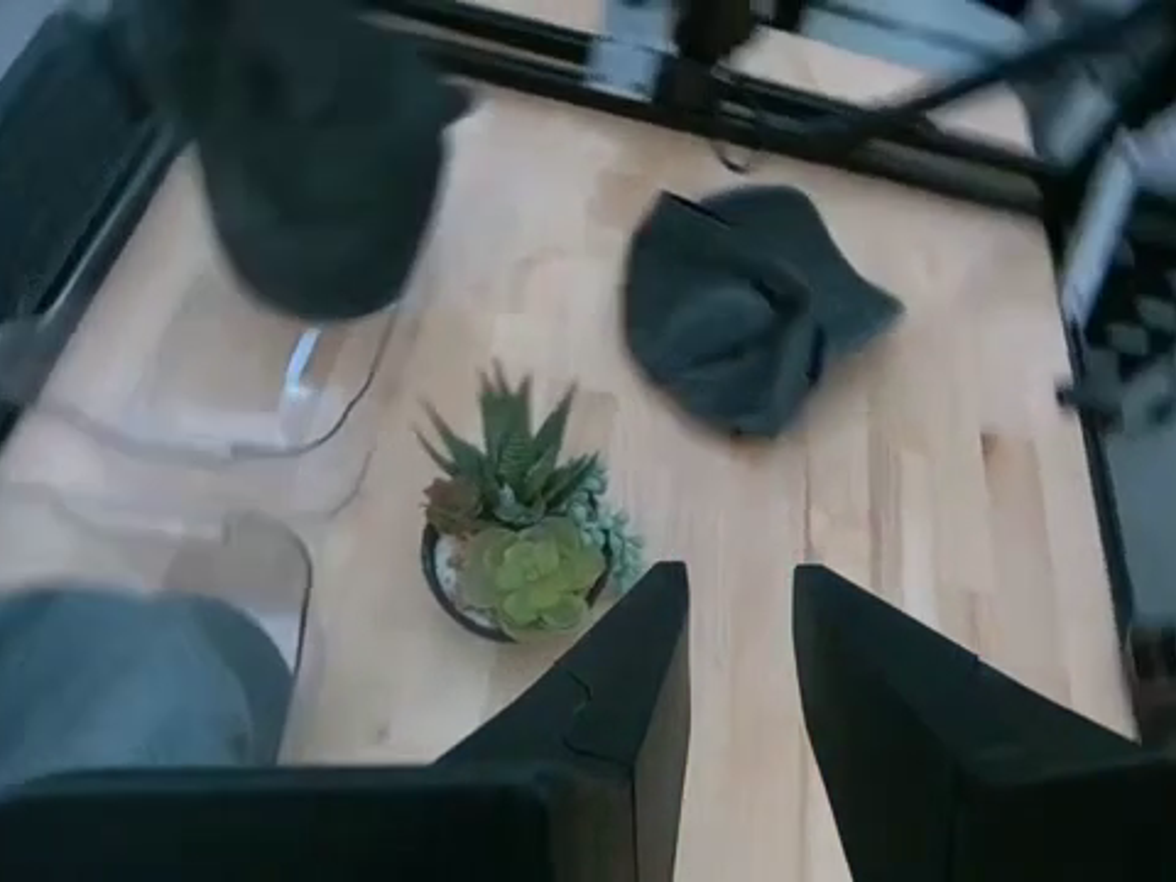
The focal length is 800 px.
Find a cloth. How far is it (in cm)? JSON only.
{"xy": [40, 684], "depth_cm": 27.1}
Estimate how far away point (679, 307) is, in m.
0.574
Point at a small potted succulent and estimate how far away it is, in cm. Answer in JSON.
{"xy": [530, 540], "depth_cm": 41.2}
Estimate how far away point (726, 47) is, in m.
0.663
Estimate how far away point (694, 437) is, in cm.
55.6
